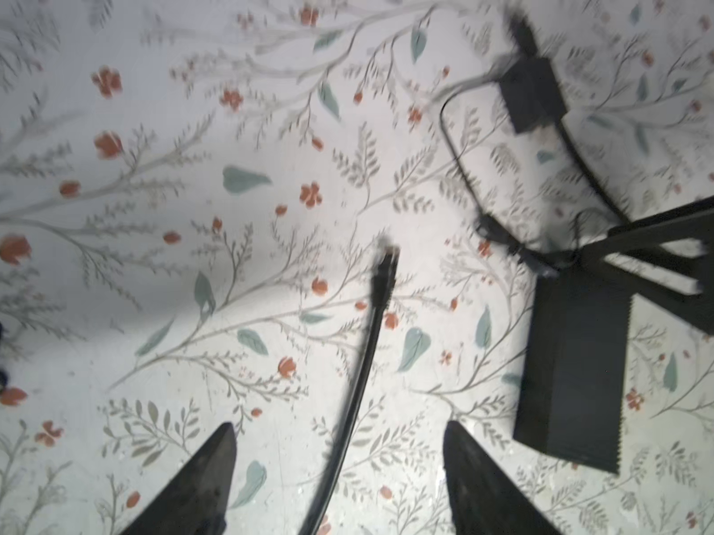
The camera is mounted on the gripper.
farther one between pixel (464, 123) and pixel (1, 196): pixel (464, 123)
pixel (433, 353) z-depth: 223 mm
range to pixel (317, 436): 191 mm
pixel (541, 476) distance from lens: 237 mm
distance from pixel (464, 123) to pixel (317, 436): 252 mm
